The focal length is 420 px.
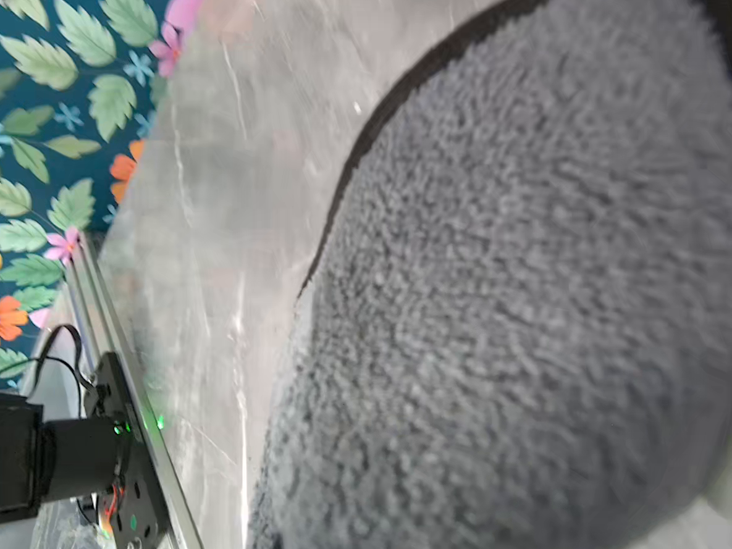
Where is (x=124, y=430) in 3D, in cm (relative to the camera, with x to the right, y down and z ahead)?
(-22.8, 13.7, 37.2)

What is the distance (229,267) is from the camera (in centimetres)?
33.2

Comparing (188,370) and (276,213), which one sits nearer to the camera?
(276,213)

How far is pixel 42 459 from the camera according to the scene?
31.3cm

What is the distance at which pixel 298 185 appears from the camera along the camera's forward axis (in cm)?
29.7

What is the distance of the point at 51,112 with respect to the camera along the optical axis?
0.469 meters

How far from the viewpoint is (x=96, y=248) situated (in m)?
0.550

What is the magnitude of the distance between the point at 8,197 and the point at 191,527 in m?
0.455

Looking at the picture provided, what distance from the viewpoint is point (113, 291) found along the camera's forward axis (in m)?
0.466

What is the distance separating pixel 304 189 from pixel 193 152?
17.6 cm

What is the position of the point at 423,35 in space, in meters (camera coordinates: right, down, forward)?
(0.033, -0.133, 0.251)

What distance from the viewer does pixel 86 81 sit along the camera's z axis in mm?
473

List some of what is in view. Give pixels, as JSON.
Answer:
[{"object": "grey cloth", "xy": [521, 297]}]

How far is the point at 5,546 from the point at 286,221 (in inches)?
25.27

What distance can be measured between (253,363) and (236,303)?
0.161 feet

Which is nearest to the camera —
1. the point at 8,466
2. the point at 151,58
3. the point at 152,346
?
the point at 8,466

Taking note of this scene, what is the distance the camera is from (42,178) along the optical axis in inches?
19.67

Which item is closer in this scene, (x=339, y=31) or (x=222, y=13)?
(x=339, y=31)
